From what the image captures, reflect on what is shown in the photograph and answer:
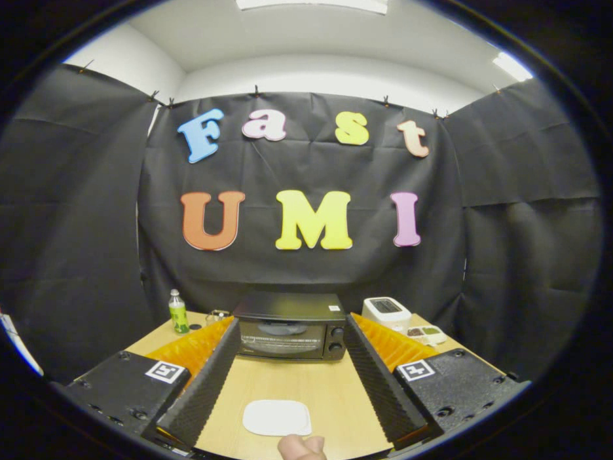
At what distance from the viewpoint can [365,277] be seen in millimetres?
928

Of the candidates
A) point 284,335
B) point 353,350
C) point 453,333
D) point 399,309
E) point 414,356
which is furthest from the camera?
point 453,333

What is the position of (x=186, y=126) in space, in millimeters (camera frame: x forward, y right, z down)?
(935, -657, -681)

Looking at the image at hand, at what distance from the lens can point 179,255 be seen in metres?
0.864

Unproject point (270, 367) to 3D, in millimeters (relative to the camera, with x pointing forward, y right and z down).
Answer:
(487, -95, 451)

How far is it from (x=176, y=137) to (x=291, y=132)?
647mm

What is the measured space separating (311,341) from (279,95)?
4.497 ft

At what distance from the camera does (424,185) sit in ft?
3.358

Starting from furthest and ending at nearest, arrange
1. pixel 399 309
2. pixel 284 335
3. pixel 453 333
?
pixel 453 333, pixel 399 309, pixel 284 335

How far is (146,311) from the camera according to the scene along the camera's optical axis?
2.566 ft

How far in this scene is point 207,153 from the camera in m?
0.954

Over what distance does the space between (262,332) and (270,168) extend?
0.818 metres

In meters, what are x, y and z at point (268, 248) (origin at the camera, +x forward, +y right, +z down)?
(0.920, -0.166, 0.089)

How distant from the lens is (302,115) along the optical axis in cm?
102.6

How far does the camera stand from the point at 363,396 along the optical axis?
352 millimetres

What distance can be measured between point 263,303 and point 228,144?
88.4 centimetres

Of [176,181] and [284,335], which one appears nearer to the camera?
[284,335]

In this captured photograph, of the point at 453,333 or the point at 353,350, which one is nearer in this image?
the point at 353,350

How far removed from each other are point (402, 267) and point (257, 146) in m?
0.993

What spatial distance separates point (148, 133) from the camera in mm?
842

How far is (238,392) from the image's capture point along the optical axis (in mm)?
352

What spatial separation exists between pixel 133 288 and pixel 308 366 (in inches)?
34.24

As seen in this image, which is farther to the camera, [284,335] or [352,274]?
[352,274]
